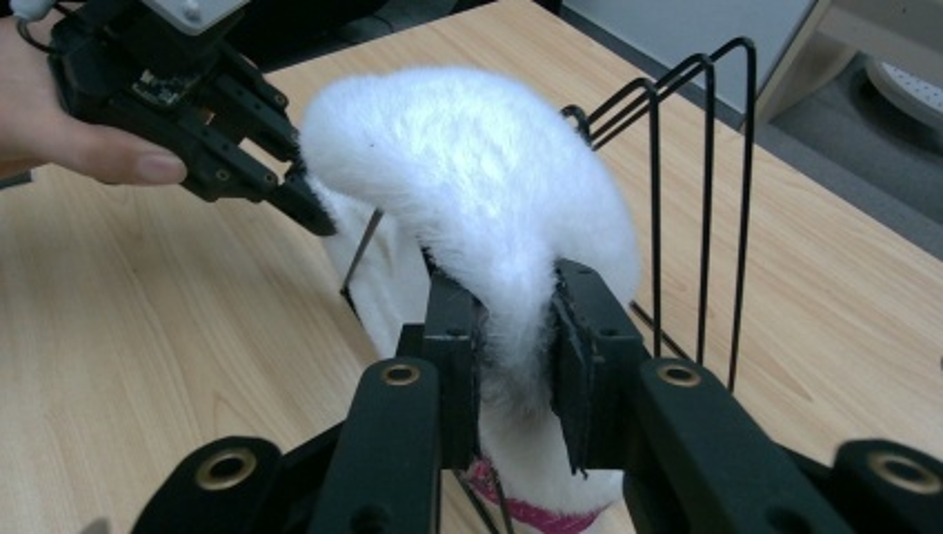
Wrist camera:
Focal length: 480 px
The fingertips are 6.8 inches off the work surface.
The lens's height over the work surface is 10.6 inches.
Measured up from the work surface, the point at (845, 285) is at 0.0 inches.
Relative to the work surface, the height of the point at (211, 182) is 4.2 inches.
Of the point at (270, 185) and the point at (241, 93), the point at (270, 185) is lower.
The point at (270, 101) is 4.4 inches above the work surface.
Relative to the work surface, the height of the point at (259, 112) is 4.5 inches.
